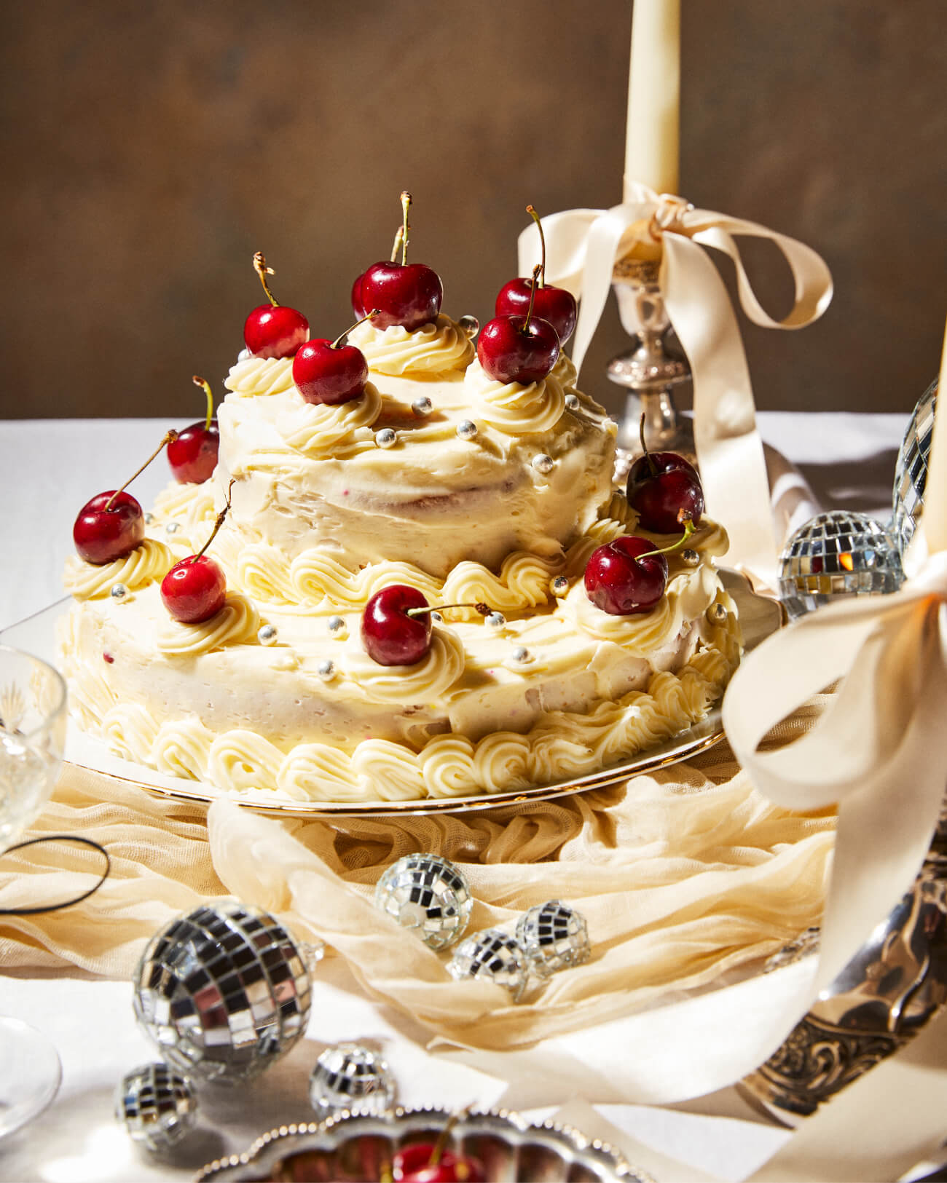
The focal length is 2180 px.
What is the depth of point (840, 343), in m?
1.323
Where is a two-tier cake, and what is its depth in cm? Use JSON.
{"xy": [365, 533], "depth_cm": 72.8}
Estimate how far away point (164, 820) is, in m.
0.726
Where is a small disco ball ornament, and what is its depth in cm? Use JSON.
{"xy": [223, 990], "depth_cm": 60.3}
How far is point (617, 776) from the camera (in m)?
0.710
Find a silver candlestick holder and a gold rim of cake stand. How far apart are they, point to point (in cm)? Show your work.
Silver candlestick holder: pixel (649, 368), depth ~ 100.0 cm
Gold rim of cake stand: pixel (526, 795), depth ~ 70.3 cm
Gap across the image ~ 18.0 cm
Depth gap = 100.0 - 70.3 = 29.7 cm
Straight-line distance = sqrt(gap across the image**2 + depth gap**2) = sqrt(18.0**2 + 29.7**2) = 34.7 cm
